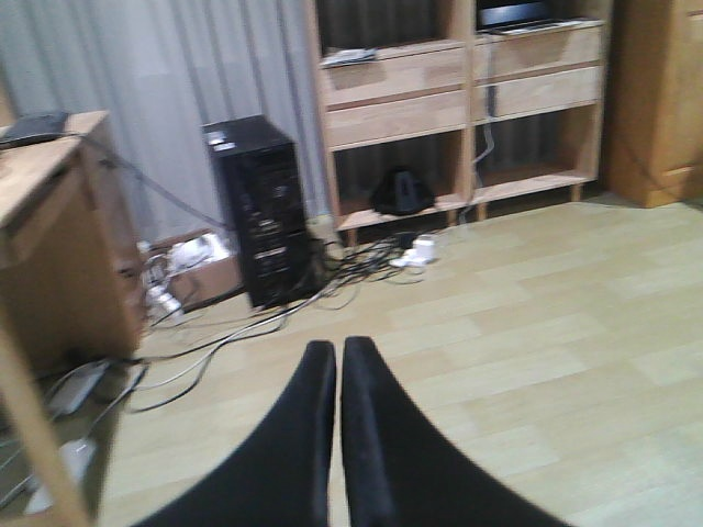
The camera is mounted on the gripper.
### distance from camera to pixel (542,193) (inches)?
I'd estimate 102.8 in.

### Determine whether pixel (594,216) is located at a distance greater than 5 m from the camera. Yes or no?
No

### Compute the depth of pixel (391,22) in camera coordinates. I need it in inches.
The camera is 91.1 in from pixel (391,22).

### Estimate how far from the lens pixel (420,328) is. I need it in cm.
Pixel (420,328) sits about 174.0 cm away.

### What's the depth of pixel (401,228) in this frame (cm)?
Estimated at 241.5 cm.

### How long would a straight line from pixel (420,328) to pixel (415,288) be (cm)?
Roughly 25.2 cm in a straight line.

